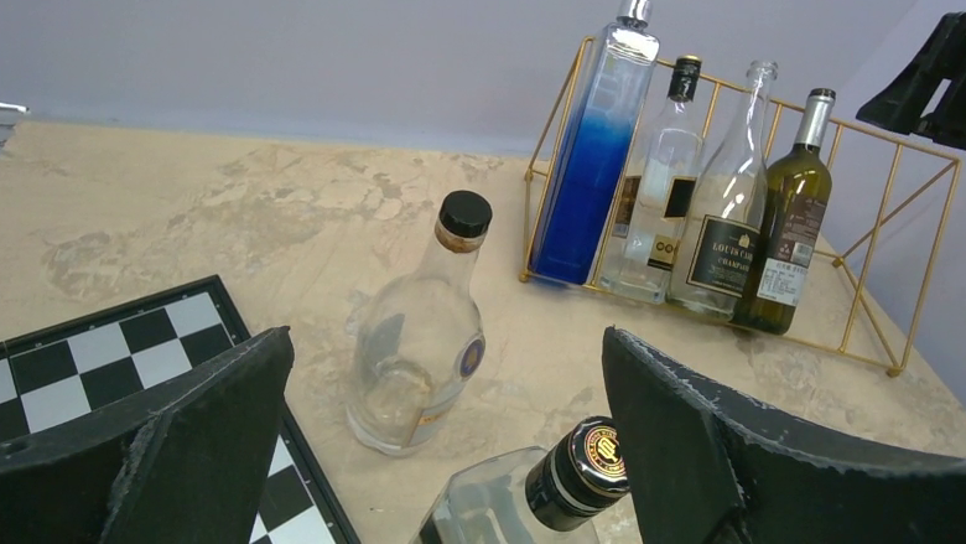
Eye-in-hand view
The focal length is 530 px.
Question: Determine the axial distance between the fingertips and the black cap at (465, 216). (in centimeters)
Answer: 12.5 cm or so.

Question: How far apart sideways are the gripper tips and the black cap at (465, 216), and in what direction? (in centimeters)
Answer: Estimate: 0.3 cm right.

